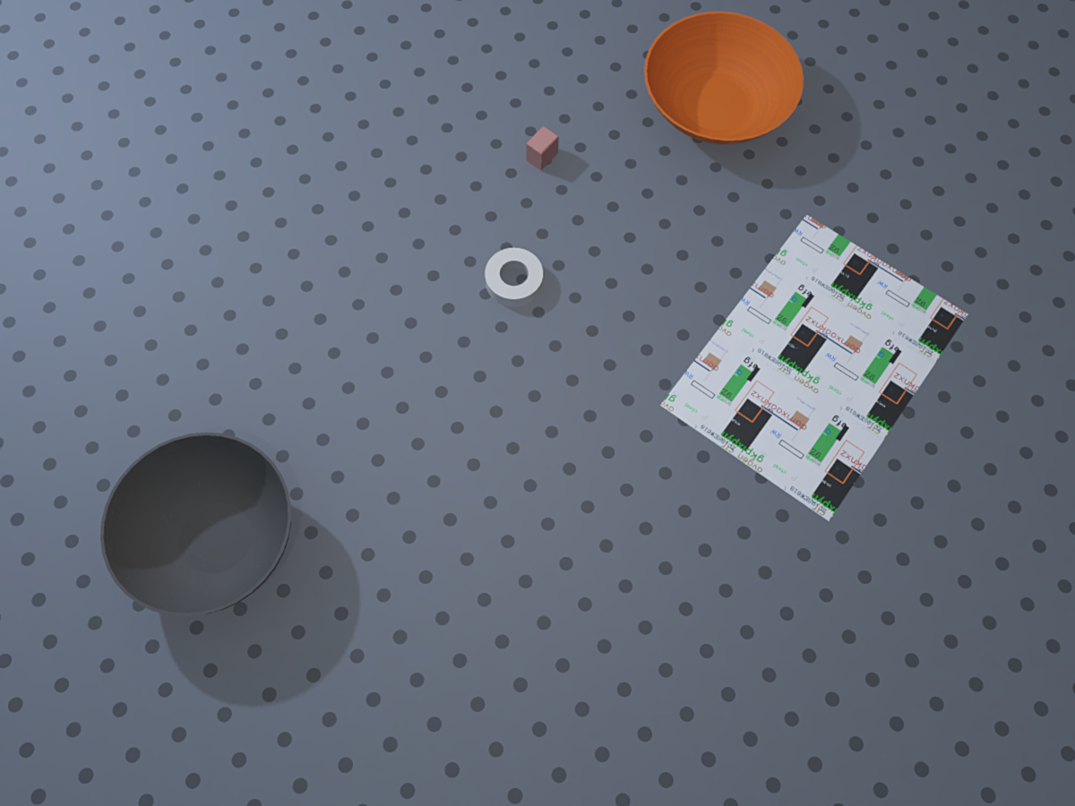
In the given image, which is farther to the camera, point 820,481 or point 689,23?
point 689,23

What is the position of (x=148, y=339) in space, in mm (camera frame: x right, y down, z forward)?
(-425, -69, 1106)

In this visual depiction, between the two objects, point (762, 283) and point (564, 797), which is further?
point (762, 283)

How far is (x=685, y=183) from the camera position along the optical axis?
1.185 meters

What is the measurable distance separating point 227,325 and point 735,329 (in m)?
0.559

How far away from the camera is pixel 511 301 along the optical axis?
1.112 m

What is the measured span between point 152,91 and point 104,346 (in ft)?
1.109

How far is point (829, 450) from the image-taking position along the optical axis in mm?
1065

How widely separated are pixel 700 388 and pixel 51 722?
2.372ft

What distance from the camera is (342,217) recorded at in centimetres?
116.4

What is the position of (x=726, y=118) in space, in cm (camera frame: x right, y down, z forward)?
(22.7, -34.1, 121.4)

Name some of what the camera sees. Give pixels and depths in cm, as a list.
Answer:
- bowl (195, 524): 102.7 cm
- block (542, 148): 115.9 cm

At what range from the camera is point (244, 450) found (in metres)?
1.003

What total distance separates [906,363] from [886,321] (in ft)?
0.174

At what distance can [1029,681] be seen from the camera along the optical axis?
981 millimetres

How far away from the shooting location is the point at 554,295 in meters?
1.130

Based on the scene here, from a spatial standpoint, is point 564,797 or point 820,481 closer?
point 564,797

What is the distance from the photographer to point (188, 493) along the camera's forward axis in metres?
1.031
